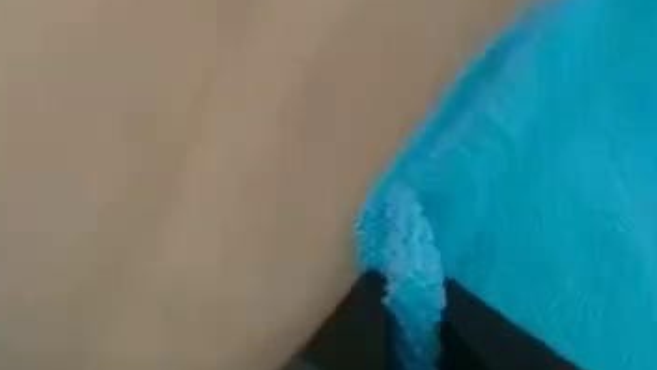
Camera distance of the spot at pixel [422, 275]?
98 millimeters

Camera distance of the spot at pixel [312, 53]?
120 millimeters

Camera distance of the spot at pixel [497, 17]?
147 millimeters

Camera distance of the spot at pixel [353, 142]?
116 millimeters

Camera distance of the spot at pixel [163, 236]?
93 millimeters

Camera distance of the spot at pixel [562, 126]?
138 millimeters

